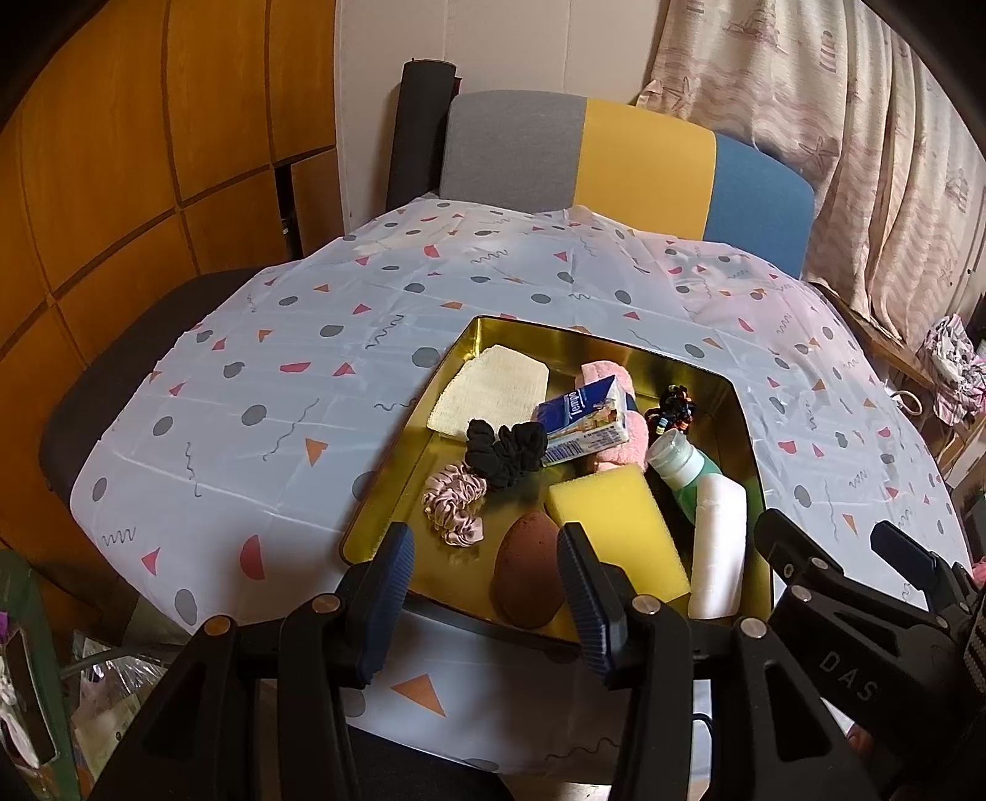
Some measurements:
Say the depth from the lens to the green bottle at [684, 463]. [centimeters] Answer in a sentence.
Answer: Measured from the camera, the green bottle at [684, 463] is 25.4 cm away.
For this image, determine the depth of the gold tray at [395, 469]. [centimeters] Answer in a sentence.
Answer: Relative to the camera, the gold tray at [395, 469] sits at a depth of 26.2 cm.
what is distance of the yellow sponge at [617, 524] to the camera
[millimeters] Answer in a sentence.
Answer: The distance from the camera to the yellow sponge at [617, 524] is 231 mm.
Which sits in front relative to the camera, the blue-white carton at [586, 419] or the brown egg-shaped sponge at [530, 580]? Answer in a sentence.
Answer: Between the blue-white carton at [586, 419] and the brown egg-shaped sponge at [530, 580], the one closer to the camera is the brown egg-shaped sponge.
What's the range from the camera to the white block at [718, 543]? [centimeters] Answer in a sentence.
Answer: In camera coordinates, the white block at [718, 543] has a depth of 20.4 cm.
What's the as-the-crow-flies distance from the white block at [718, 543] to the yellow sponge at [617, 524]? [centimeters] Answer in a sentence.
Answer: The 3D distance between the white block at [718, 543] and the yellow sponge at [617, 524] comes to 7.2 cm.
